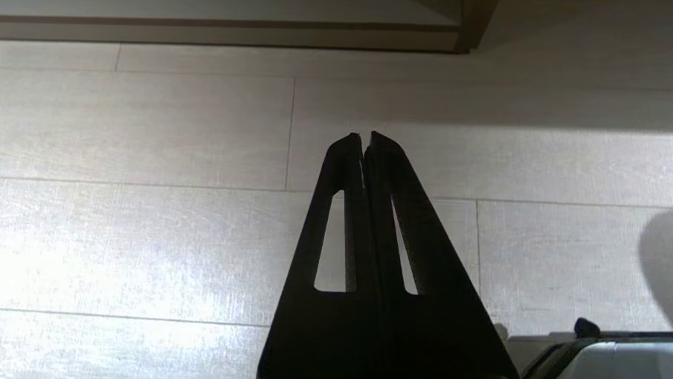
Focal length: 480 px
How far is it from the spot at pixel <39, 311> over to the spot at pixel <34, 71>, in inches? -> 16 inches
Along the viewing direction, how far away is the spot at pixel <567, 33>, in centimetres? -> 80 centimetres
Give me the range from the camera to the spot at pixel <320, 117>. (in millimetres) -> 765 millimetres
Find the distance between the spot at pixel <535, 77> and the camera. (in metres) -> 0.78 metres
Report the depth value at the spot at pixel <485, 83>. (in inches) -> 31 inches
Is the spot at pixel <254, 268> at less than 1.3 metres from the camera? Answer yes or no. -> yes
